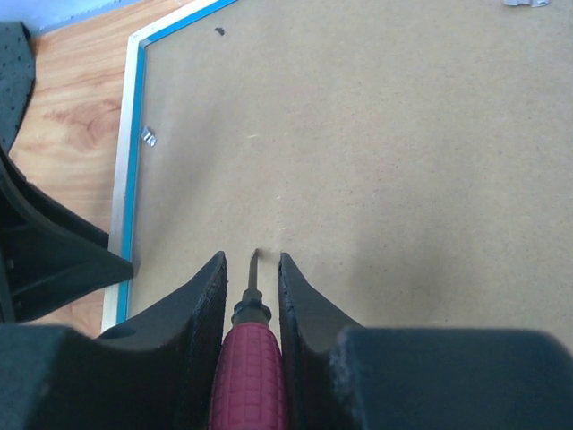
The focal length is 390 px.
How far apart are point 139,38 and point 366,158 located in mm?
278

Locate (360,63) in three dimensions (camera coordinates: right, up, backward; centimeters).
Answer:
(5.1, 10.5, -26.9)

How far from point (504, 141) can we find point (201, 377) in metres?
0.201

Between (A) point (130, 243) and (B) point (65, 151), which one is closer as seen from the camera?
(A) point (130, 243)

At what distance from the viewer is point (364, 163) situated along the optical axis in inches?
9.56

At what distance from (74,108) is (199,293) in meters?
0.384

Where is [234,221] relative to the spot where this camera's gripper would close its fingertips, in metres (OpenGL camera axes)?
(-0.024, 0.014, -0.120)

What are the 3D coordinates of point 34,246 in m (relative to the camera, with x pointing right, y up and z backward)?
(-0.146, -0.018, -0.215)

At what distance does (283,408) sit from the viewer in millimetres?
88

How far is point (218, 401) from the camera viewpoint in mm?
88

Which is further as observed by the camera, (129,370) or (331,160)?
(331,160)

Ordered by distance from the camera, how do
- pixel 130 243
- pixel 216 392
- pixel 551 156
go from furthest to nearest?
pixel 130 243
pixel 551 156
pixel 216 392

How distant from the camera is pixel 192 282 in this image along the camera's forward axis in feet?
0.365

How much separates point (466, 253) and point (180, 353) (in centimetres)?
17.3

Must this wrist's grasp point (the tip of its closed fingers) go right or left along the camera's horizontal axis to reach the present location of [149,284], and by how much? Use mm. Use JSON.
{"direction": "left", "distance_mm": 89}

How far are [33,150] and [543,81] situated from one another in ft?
1.510

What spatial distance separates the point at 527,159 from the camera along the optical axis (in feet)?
0.677

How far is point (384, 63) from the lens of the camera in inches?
10.25

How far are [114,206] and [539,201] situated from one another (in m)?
0.293

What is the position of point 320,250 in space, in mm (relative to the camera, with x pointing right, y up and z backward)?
(20, -22, -236)

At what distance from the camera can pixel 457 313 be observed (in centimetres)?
19.5

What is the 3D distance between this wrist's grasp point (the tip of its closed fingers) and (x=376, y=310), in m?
0.094

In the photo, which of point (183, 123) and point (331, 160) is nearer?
point (331, 160)

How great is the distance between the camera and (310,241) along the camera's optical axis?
0.241 metres

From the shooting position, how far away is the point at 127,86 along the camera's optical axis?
357 mm

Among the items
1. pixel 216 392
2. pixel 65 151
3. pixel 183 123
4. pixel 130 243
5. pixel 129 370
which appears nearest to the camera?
pixel 129 370

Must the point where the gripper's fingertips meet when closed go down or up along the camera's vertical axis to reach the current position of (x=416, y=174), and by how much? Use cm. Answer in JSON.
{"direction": "up", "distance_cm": 4.2}
